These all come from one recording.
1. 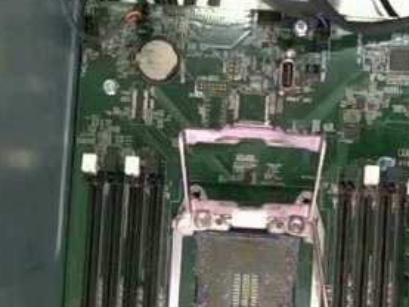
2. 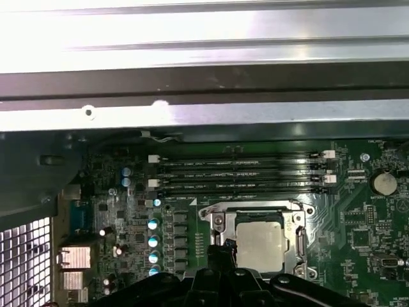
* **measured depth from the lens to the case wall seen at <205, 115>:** 80 millimeters
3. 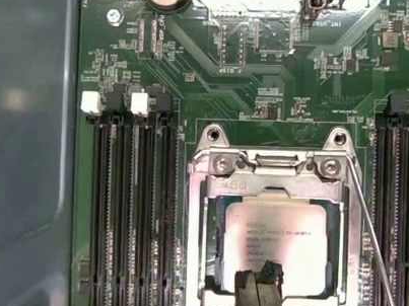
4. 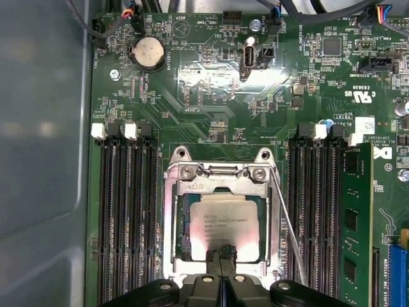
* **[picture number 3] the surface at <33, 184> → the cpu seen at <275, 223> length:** 98 millimeters
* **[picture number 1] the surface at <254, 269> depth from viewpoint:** 289 millimeters
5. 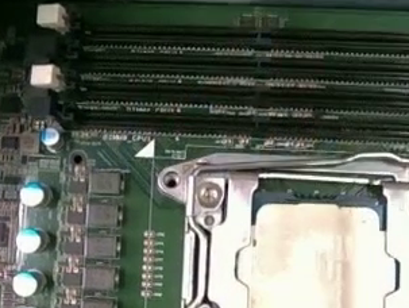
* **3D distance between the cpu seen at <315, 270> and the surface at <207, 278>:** 34 millimeters
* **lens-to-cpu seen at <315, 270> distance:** 169 millimeters
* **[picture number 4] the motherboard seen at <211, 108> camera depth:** 171 millimeters
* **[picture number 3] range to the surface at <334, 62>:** 174 millimeters
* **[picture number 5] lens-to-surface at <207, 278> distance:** 170 millimeters
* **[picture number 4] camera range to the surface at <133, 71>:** 173 millimeters
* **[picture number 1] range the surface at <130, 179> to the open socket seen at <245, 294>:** 81 millimeters
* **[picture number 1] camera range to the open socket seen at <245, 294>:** 289 millimeters
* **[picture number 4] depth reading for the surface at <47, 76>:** 132 millimeters
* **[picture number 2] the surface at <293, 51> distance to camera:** 255 millimeters
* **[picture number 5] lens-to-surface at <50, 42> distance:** 170 millimeters
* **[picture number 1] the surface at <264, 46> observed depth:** 300 millimeters
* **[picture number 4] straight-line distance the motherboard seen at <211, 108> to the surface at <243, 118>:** 23 millimeters
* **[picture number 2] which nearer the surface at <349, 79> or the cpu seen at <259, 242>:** The surface at <349, 79>
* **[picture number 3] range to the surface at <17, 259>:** 151 millimeters
